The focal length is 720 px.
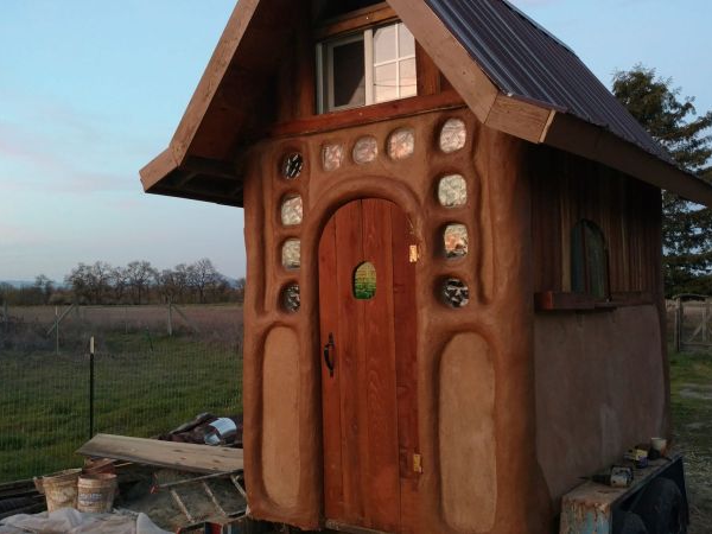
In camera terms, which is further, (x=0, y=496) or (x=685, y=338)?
(x=685, y=338)

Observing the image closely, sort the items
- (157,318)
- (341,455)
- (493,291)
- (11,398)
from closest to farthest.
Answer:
(493,291) < (341,455) < (11,398) < (157,318)

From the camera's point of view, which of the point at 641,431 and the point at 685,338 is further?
the point at 685,338

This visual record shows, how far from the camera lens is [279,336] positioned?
19.4ft

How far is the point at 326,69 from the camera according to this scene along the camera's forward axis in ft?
19.4

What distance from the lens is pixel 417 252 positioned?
505cm

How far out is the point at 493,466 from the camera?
15.3 feet

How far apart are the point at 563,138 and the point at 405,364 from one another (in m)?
1.93

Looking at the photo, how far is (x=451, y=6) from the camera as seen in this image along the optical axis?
17.2 feet

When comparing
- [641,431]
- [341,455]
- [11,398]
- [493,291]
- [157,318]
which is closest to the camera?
[493,291]

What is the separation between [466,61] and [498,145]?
60cm

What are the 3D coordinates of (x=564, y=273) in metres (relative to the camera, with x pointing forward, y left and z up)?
(5.28, -1.53, -0.05)

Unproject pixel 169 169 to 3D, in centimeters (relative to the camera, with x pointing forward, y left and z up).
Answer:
(582, 151, 79)

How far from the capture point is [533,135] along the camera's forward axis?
13.4 ft

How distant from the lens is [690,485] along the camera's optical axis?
864cm

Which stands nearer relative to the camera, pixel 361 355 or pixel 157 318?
pixel 361 355

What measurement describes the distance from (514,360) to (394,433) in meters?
1.13

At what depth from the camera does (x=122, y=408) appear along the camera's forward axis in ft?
40.2

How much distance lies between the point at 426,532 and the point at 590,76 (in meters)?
5.79

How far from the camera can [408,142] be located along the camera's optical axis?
17.0 ft

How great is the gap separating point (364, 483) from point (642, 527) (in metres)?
2.01

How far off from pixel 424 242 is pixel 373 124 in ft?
3.41

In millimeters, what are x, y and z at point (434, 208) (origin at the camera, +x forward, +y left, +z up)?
(4937, -541, 403)
